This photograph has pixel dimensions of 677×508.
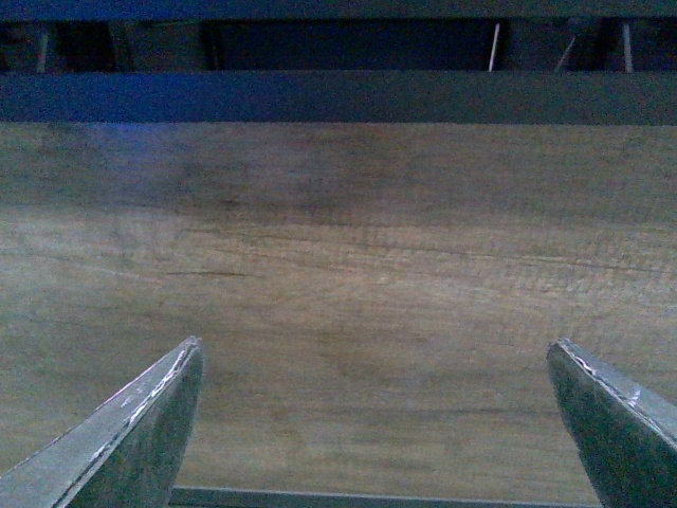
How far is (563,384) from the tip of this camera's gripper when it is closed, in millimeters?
44

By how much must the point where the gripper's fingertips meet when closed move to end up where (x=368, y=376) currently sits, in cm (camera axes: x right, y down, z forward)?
(1.5, 6.9, 22.9)

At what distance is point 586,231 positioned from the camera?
255 millimetres

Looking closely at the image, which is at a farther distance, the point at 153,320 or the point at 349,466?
the point at 349,466

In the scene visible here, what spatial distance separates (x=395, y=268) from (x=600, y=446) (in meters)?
0.197

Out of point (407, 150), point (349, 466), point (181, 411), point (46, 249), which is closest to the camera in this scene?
point (181, 411)

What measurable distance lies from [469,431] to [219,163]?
0.950 ft

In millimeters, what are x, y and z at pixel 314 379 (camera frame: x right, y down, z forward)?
(-19, 95, 335)

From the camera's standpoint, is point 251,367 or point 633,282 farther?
point 251,367

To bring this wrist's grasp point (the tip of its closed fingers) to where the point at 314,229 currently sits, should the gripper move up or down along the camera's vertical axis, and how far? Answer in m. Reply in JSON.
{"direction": "up", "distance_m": 0.041}

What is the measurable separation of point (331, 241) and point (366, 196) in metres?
0.038

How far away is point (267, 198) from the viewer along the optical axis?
258mm

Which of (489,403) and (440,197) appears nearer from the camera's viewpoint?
(440,197)

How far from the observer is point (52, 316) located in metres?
0.314

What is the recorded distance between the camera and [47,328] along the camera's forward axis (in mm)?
320

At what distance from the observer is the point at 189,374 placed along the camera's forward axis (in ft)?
0.300

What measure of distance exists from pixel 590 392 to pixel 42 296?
346 millimetres

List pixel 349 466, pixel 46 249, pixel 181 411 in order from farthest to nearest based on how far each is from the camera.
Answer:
pixel 349 466
pixel 46 249
pixel 181 411

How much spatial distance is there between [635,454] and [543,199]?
19.7 centimetres

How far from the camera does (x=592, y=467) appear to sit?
0.085 m

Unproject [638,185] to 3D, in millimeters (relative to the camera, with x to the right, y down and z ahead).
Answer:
(172, -42, 239)

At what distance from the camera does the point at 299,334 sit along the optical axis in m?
0.311

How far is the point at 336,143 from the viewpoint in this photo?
0.238 meters

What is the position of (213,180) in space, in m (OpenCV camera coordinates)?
(-0.076, -0.048, 0.254)

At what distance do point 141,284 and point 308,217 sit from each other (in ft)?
0.432

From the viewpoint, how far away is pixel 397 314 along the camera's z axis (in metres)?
0.296

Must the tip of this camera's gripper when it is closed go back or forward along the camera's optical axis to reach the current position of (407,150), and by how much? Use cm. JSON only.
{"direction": "forward", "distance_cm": 13.7}
